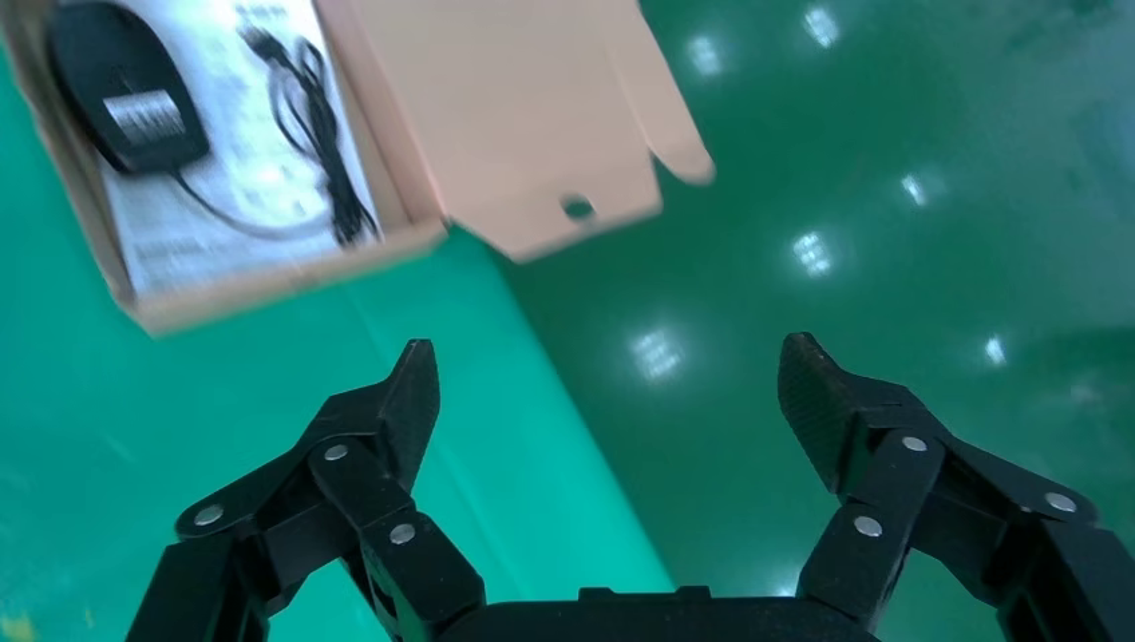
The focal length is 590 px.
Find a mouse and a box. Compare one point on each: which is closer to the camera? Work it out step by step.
Mouse: pixel (119, 80), depth ≈ 32.9 cm
Box: pixel (514, 99), depth ≈ 40.8 cm
Comparison: 32.9 < 40.8
Closer: mouse
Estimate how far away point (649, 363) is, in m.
0.491
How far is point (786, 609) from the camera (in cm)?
6.9
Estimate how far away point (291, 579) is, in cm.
10.0
